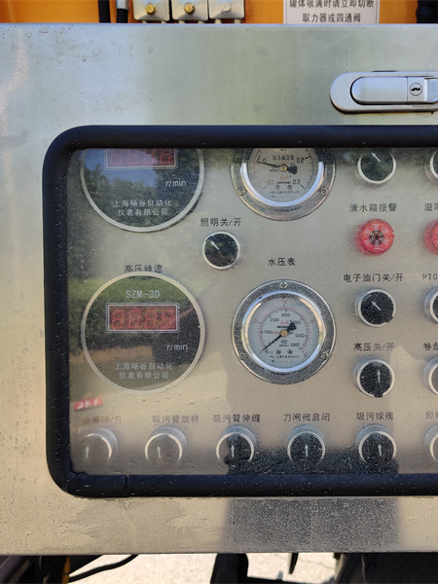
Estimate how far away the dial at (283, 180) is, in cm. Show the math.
Edges: (231, 177), (334, 177)
True size ≈ 8.1 cm
Size in the image = 334 - 231 = 103 px
Focal length ≈ 610 px
Distance = focal length × true size / size in the image = 610 × 8.1 / 103 = 48.0 cm
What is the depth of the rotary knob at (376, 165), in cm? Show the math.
Edges: (356, 167), (396, 167)
True size ≈ 3.1 cm
Size in the image = 396 - 356 = 40 px
Distance = focal length × true size / size in the image = 610 × 3.1 / 40 = 47.3 cm
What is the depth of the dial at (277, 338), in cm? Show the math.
Edges: (231, 332), (335, 332)
True size ≈ 8.2 cm
Size in the image = 335 - 231 = 104 px
Distance = focal length × true size / size in the image = 610 × 8.2 / 104 = 48.1 cm
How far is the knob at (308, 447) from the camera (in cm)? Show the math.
Edges: (306, 425), (306, 464)
True size ≈ 3.1 cm
Size in the image = 464 - 425 = 39 px
Distance = focal length × true size / size in the image = 610 × 3.1 / 39 = 48.5 cm
